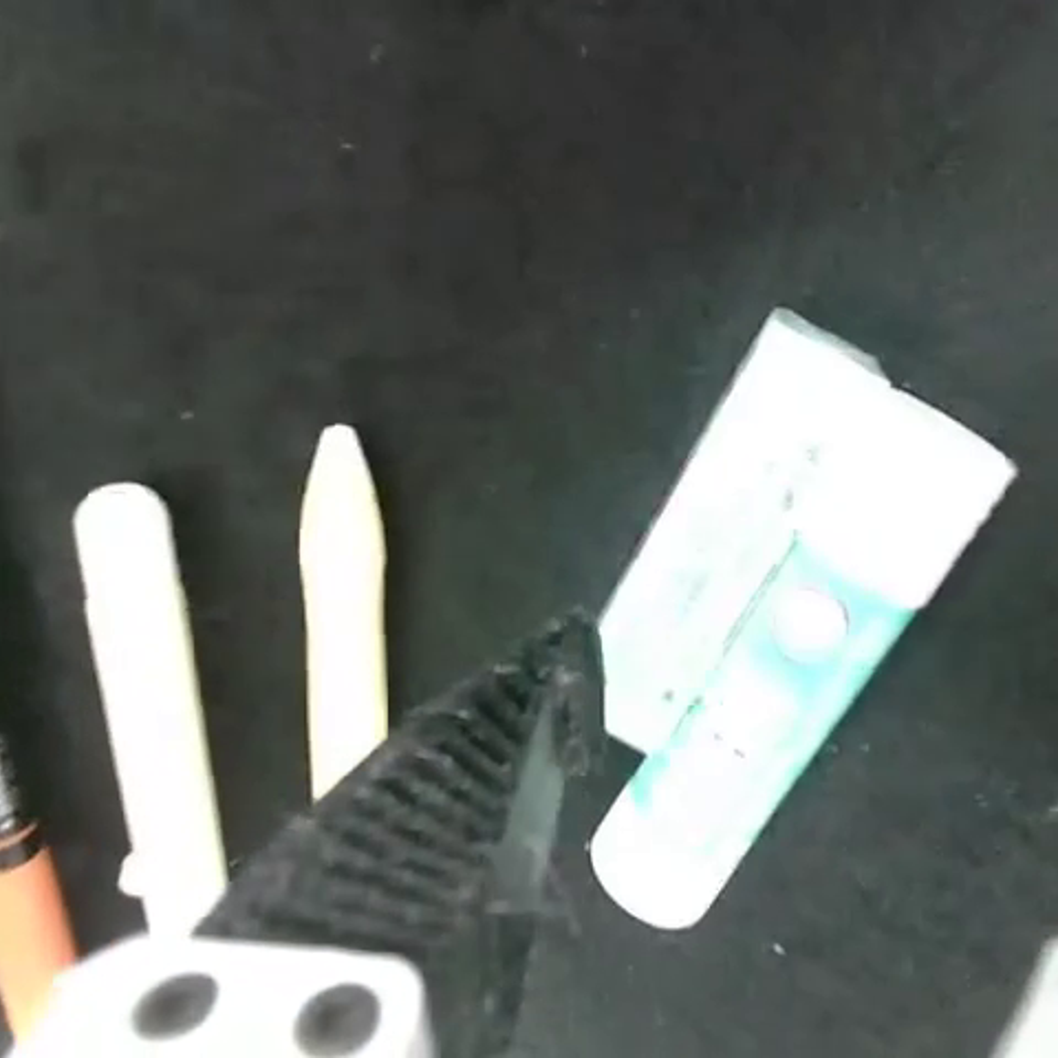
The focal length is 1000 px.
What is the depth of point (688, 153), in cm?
12.9
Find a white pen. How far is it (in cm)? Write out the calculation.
Pixel: (342, 527)
Endpoints: (305, 611), (383, 610)
Apparent size = sqrt((383 - 305)^2 + (611 - 610)^2) = 78 px
True size ≈ 1.1 cm
Distance from the camera = focal length * true size / apparent size = 1000 * 1.1 / 78 = 14.1 cm
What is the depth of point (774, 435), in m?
0.127
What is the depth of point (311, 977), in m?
0.075
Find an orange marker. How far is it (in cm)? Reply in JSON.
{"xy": [29, 946], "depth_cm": 16.8}
